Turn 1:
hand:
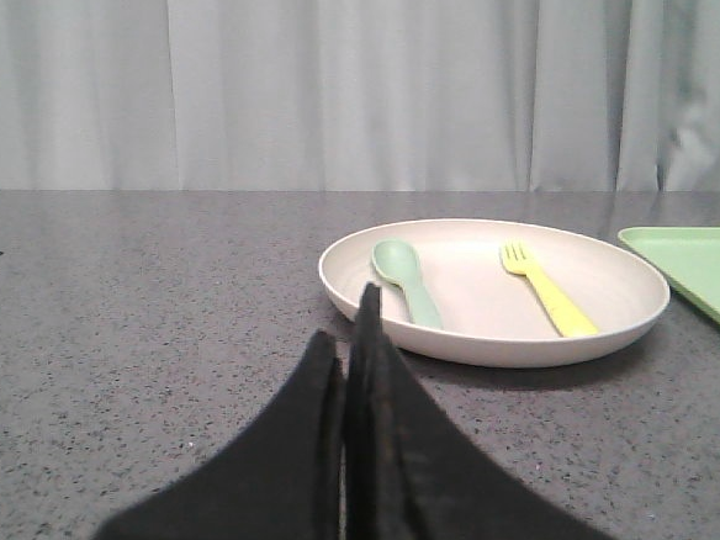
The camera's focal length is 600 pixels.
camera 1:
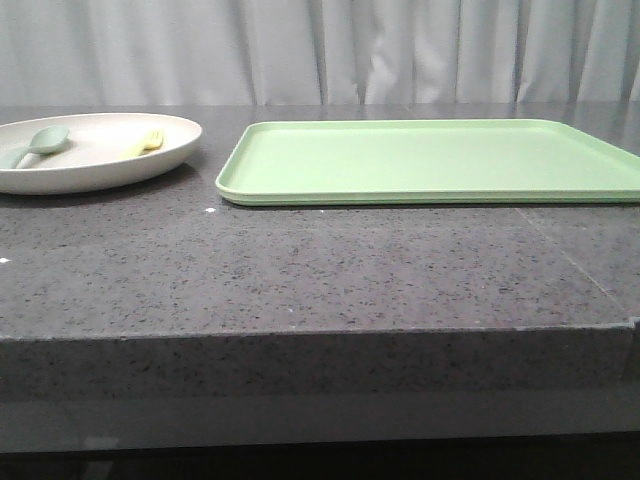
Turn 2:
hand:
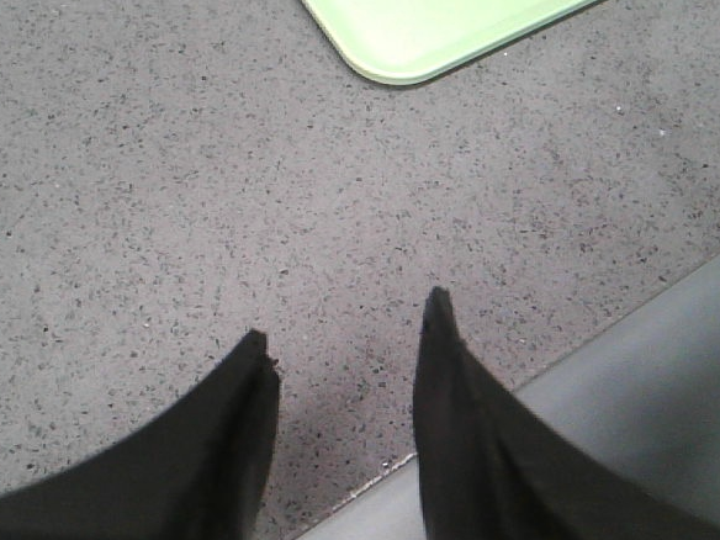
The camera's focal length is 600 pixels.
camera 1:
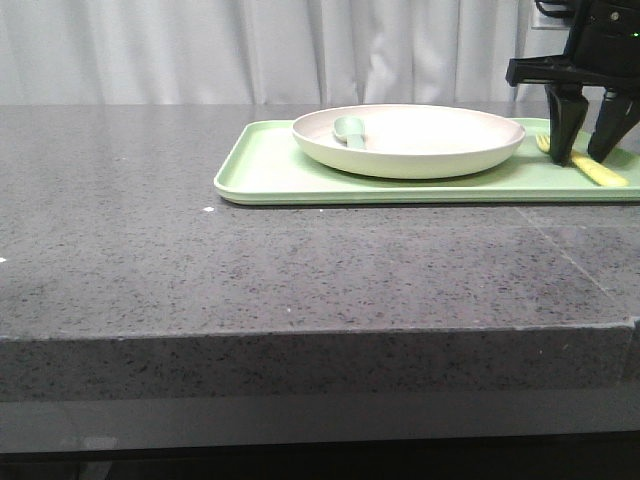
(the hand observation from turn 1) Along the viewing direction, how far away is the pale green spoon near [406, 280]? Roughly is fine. 426 mm
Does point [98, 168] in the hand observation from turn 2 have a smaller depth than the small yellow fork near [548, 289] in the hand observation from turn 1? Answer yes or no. yes
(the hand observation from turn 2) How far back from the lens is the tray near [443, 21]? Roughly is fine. 339 mm
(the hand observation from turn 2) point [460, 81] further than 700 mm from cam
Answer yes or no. no
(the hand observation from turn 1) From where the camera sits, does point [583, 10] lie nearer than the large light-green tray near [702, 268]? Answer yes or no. no
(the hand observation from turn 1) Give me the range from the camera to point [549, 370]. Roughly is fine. 345 mm
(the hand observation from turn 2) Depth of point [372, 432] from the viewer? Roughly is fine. 253 mm
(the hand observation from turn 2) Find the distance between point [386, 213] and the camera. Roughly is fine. 292 mm
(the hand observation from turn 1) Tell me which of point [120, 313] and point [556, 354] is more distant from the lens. point [120, 313]
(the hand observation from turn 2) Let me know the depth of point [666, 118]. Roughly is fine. 322 mm
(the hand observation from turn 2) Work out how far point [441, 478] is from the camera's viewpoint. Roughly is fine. 105 mm
